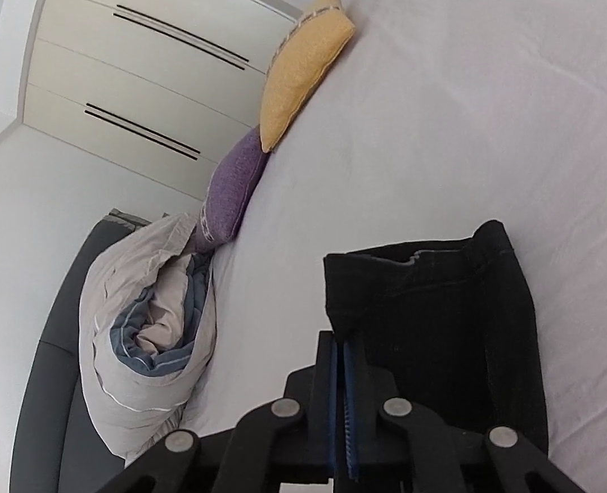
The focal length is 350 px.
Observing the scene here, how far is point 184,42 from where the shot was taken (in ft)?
5.726

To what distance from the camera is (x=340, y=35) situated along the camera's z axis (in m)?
0.652

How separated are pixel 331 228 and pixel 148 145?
2247 millimetres

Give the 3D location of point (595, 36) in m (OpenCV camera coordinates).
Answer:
(0.199, -0.150, 0.141)

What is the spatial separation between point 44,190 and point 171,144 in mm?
993

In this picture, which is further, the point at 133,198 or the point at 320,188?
the point at 133,198

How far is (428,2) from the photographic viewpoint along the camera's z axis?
15.94 inches

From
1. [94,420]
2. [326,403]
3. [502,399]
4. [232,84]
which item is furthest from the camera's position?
[232,84]

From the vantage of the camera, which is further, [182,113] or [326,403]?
[182,113]

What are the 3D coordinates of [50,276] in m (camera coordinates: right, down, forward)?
(-1.462, 0.168, 1.595)

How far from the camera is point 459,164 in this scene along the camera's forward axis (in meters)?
0.257

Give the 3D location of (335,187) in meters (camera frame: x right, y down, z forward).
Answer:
(0.044, -0.082, 0.475)

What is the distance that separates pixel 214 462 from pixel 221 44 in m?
2.186

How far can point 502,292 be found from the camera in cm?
17.1

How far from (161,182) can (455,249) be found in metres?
2.609

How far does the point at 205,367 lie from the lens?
2.558 feet

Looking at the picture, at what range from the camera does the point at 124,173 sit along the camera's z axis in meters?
2.338

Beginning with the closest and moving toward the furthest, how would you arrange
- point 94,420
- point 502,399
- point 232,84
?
point 502,399, point 94,420, point 232,84

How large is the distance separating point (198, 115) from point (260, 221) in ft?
5.514

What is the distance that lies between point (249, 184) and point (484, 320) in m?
0.828

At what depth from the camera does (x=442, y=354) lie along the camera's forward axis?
6.54 inches

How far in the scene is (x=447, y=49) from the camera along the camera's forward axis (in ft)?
1.065

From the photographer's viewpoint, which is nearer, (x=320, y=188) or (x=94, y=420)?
(x=320, y=188)
